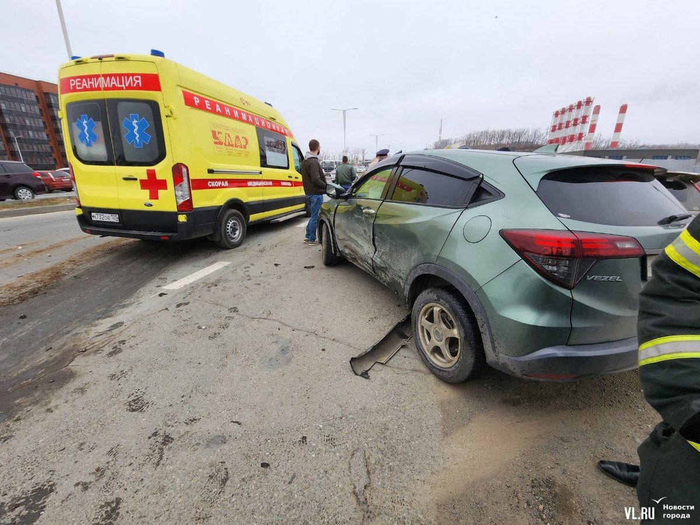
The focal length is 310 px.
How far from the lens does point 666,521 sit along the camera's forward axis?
3.00 feet

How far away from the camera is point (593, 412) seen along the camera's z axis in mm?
2057

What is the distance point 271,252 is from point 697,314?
5.32 meters

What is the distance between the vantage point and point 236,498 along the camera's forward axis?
153cm

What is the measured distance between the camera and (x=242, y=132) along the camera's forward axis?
5652 mm

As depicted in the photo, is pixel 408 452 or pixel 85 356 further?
pixel 85 356

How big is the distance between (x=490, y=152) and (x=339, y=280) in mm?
2523

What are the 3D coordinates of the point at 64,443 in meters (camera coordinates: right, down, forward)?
(-1.67, 1.05, 1.82)

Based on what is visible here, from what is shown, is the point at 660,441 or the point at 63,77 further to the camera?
the point at 63,77

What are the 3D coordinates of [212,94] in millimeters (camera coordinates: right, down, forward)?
(-2185, -2677, 4945)

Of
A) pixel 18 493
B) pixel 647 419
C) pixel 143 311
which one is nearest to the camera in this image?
pixel 18 493

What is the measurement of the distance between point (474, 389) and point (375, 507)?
1120 mm

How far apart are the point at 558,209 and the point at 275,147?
20.5ft

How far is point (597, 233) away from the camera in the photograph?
161cm

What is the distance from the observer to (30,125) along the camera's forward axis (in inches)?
2260

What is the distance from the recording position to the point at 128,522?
4.66ft

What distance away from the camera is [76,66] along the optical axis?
4.28 meters

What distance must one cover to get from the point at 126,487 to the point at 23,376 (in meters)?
1.66

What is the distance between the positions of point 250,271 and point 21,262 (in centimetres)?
382

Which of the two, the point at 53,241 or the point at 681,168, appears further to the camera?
the point at 681,168

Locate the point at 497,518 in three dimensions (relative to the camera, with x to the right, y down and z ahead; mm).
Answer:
(692, 1197, 1454)

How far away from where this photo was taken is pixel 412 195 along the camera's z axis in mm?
2789

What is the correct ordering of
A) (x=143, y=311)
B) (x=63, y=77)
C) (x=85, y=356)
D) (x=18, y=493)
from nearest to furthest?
(x=18, y=493) → (x=85, y=356) → (x=143, y=311) → (x=63, y=77)
